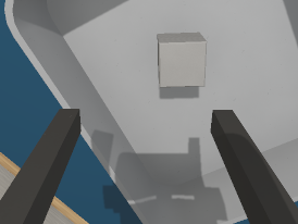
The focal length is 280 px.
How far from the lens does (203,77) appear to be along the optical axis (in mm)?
217

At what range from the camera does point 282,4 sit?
8.89 inches

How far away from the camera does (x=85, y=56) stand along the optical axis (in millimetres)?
246

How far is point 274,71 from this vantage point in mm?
252

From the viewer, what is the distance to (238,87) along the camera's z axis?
25.9 centimetres
